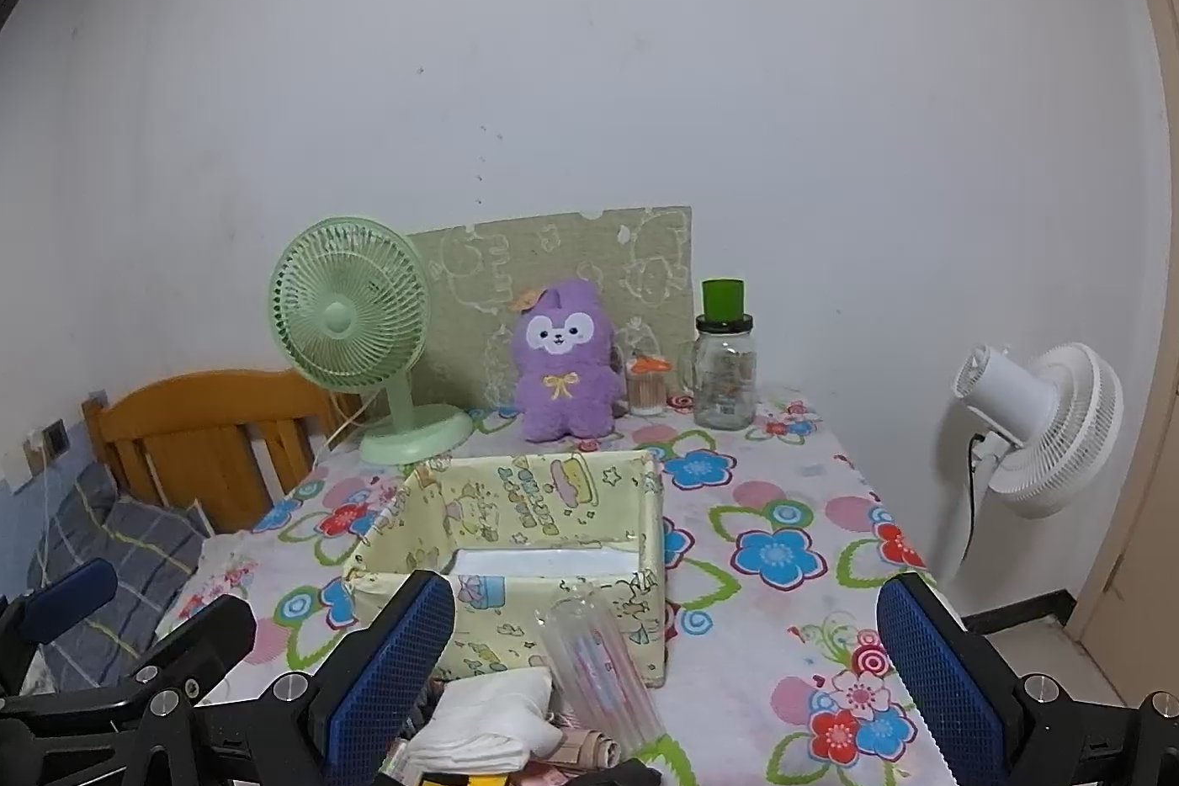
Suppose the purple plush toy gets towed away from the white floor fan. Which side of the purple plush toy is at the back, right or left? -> right
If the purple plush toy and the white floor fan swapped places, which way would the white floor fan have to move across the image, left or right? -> left
